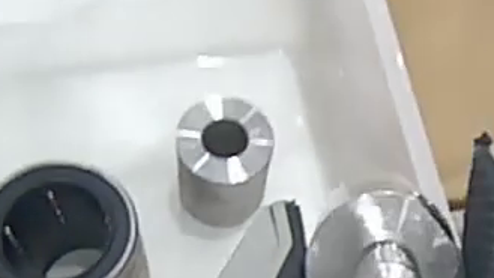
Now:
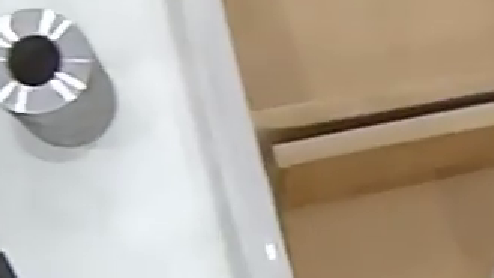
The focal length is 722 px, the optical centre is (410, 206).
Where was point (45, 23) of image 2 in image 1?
[234, 109]
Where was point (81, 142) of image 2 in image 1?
[235, 222]
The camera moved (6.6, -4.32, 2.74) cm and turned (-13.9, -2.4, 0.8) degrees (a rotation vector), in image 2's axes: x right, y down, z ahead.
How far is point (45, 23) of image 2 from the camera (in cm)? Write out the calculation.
Match in image 1: (234, 109)
Lens distortion: small
With the camera's turn undone = (234, 109) rotated by (13.9, 2.4, -0.8) degrees = (253, -75)
Shift in x = 253 - 45 = 208 px
Pixels from centre = 253 - 410 = -157 px
Depth = (focal length × move right - pixels from centre × move ahead) / shift = (722 × 6.6 - (-157) × 2.74) / 208 = (4765.2 - (-430.18)) / 208 = 5195.38 / 208 = 25.0 cm
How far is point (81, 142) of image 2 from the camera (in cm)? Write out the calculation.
Match in image 1: (235, 222)
Lens distortion: small
With the camera's turn undone = (235, 222) rotated by (13.9, 2.4, -0.8) degrees = (262, 47)
Shift in x = 262 - 81 = 181 px
Pixels from centre = 262 - 410 = -148 px
Depth = (focal length × move right - pixels from centre × move ahead) / shift = (722 × 6.6 - (-148) × 2.74) / 181 = (4765.2 - (-405.52)) / 181 = 5170.72 / 181 = 28.6 cm
